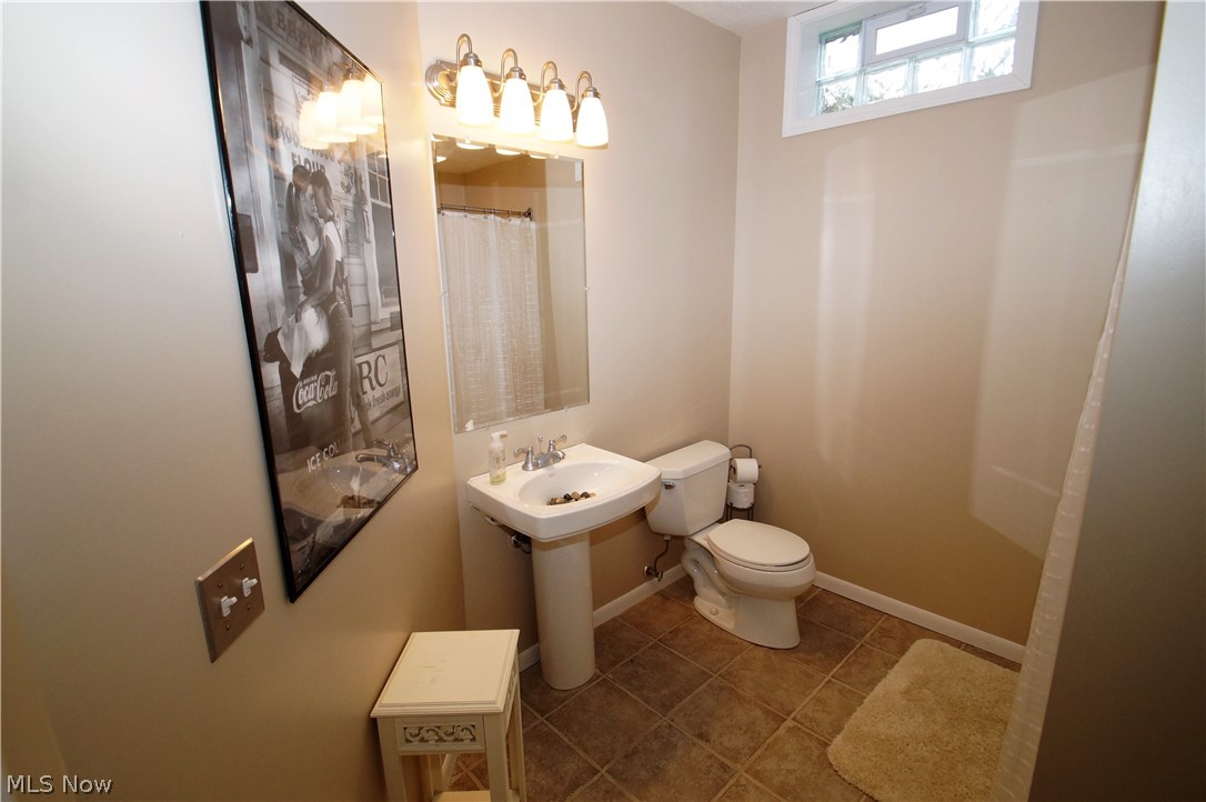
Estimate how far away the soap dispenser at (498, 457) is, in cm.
167.1
